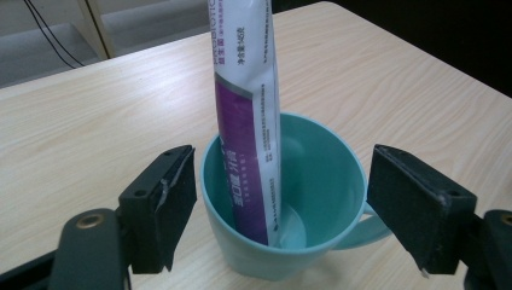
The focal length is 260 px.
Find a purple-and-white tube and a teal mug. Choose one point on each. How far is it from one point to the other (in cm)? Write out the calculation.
Purple-and-white tube: pixel (246, 121), depth ≈ 13.4 cm
Teal mug: pixel (290, 241), depth ≈ 20.8 cm
Offset in the image plane ≈ 9.4 cm
Depth offset = 20.8 - 13.4 = 7.4 cm
Straight-line distance = √(offset in the image plane² + depth offset²) = √(9.4² + 7.4²) = 12.0 cm
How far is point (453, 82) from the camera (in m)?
0.381
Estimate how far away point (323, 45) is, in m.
0.413
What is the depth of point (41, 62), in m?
1.269
